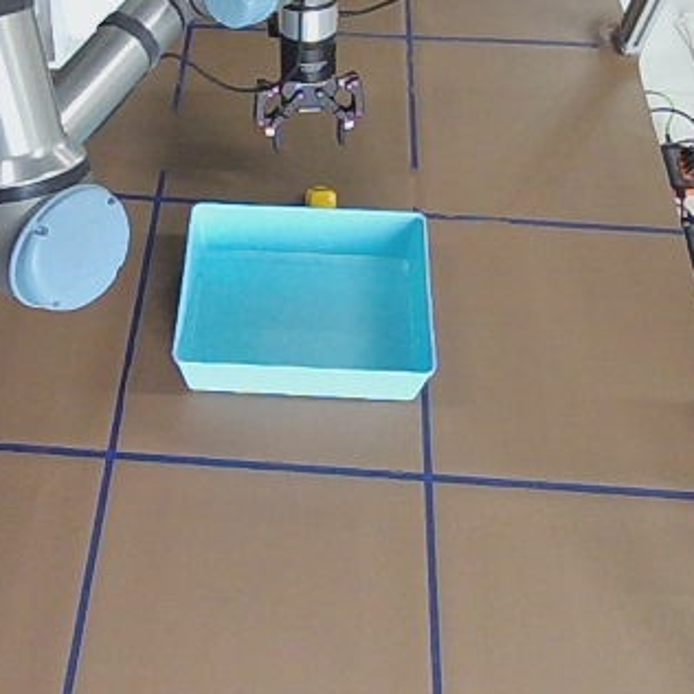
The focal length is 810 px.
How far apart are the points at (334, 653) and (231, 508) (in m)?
0.20
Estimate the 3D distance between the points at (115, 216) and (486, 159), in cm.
75.9
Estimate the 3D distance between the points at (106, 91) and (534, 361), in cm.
66.5
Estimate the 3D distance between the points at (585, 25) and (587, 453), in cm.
82.2
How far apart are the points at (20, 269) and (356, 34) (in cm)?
95.0
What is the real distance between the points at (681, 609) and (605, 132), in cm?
72.6
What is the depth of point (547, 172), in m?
1.29
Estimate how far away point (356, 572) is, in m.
0.94
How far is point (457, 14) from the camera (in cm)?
150.8
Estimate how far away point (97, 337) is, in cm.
111.9
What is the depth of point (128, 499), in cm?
99.2
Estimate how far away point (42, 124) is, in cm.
69.1
